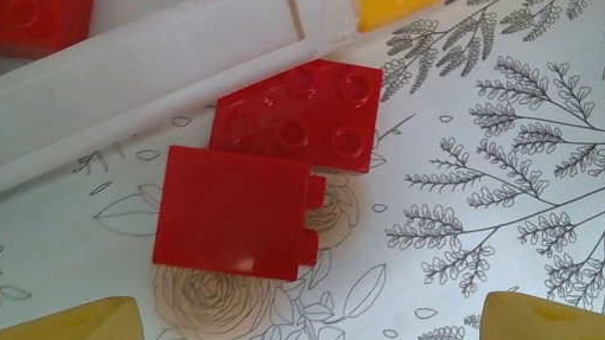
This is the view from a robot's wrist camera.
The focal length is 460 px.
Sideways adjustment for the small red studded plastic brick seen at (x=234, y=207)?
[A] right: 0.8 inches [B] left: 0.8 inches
B

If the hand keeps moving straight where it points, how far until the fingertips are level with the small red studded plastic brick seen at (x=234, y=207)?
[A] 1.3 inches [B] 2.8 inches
A

